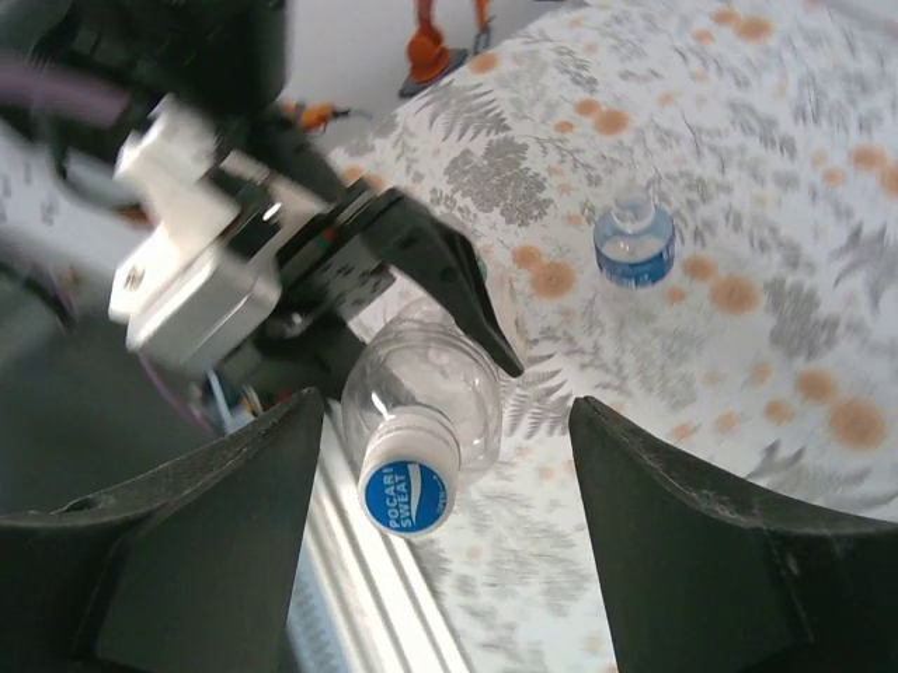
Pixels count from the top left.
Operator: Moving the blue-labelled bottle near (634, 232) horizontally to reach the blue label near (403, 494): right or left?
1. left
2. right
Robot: 1. left
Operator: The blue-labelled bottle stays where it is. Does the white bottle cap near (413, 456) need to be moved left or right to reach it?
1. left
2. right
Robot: 2. right
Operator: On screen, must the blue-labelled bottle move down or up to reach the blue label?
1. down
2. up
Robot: 1. down
